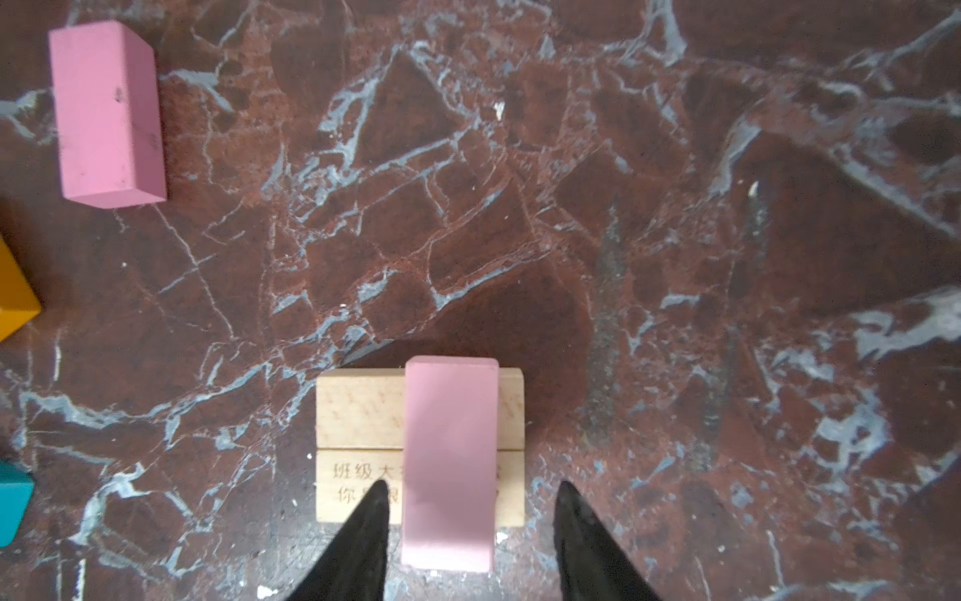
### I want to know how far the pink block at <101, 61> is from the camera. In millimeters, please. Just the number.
127

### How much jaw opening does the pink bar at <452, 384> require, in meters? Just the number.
0.029

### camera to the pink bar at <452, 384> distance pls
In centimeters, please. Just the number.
10.7

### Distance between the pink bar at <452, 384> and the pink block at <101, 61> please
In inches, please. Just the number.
6.8

